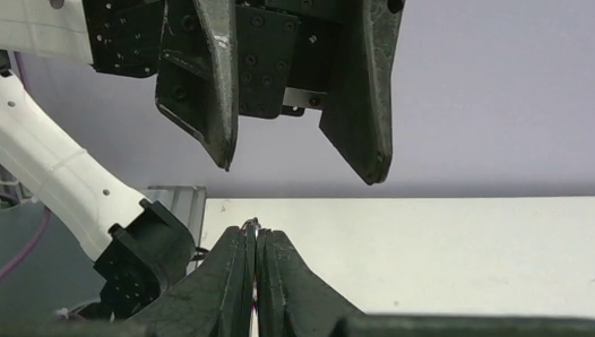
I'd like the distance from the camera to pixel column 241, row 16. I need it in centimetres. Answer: About 21.9 cm.
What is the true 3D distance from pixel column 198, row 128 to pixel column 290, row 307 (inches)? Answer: roughly 4.7 in
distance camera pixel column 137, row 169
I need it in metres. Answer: About 0.753 m from the camera.
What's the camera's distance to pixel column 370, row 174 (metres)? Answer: 0.176 m or so.
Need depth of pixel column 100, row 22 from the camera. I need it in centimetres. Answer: 32.6 cm or so.
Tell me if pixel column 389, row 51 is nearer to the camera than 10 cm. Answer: no
